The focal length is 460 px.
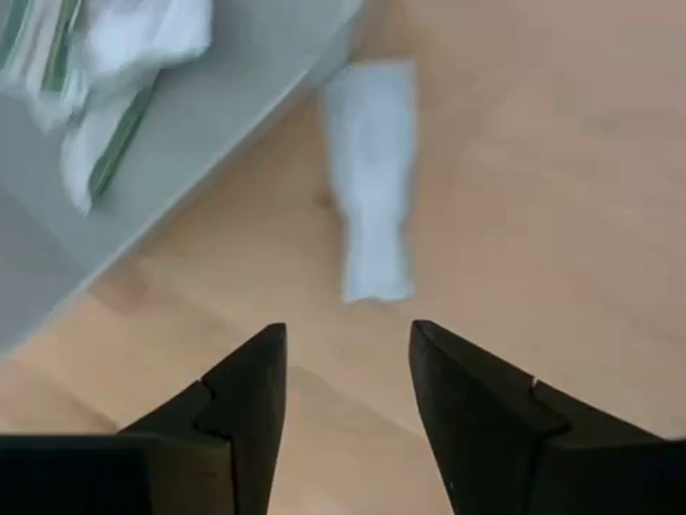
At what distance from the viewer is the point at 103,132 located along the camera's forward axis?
0.18m

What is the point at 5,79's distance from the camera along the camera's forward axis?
166mm

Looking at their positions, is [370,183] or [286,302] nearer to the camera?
[370,183]

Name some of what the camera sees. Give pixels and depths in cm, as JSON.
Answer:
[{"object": "tray", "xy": [16, 243], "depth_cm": 18.9}]

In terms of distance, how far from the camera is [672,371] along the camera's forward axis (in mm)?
184

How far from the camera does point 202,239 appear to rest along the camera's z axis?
199 millimetres

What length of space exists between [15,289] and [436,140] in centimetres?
17.3

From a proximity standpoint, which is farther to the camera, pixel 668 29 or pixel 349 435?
pixel 349 435

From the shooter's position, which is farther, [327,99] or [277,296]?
[277,296]

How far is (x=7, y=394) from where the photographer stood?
0.25 m

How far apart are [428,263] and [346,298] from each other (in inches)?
1.41

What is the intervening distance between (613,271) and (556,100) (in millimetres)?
65

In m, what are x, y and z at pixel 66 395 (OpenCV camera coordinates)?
(-0.154, 0.077, 0.245)

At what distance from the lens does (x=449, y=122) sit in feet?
0.55

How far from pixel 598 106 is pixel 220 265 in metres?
0.15

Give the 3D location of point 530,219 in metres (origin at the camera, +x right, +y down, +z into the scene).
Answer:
(0.068, -0.014, 0.175)

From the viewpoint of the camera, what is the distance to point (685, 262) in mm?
171

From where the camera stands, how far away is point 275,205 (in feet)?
0.62
